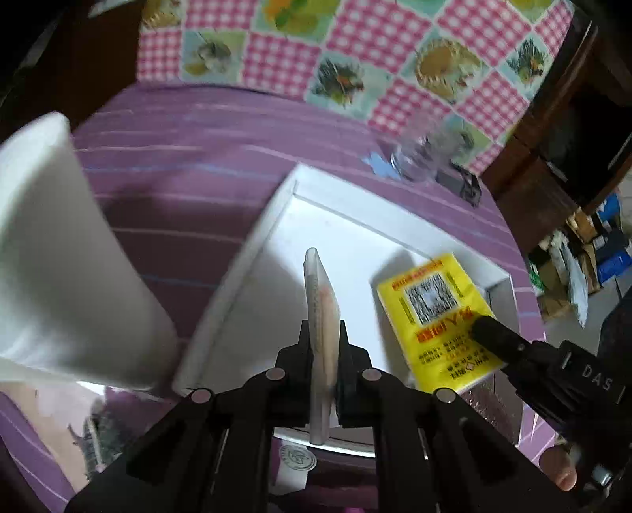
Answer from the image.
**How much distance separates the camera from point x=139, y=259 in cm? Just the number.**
15.2

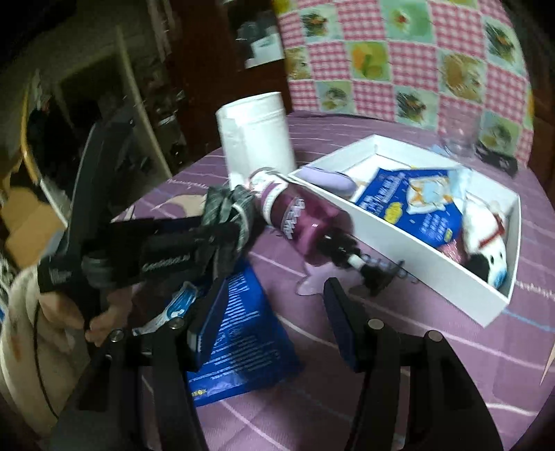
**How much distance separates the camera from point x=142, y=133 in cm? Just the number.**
184.1

